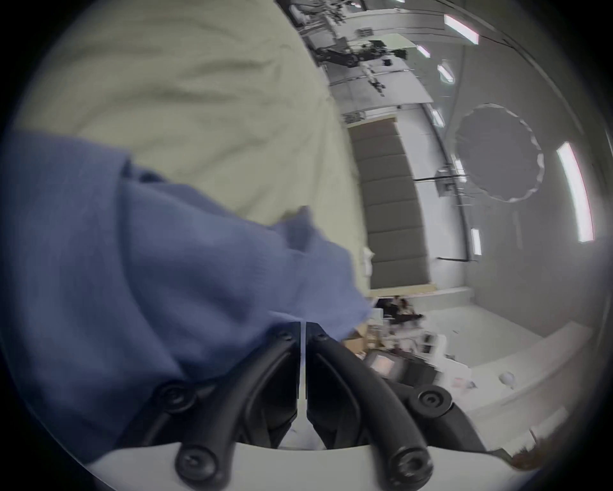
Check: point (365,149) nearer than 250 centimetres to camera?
Yes.

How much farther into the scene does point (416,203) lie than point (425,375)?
72.5 centimetres.

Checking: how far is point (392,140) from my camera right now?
96.9 centimetres.

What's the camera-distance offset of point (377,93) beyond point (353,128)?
96.6 centimetres.

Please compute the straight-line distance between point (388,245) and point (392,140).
69.3 centimetres.

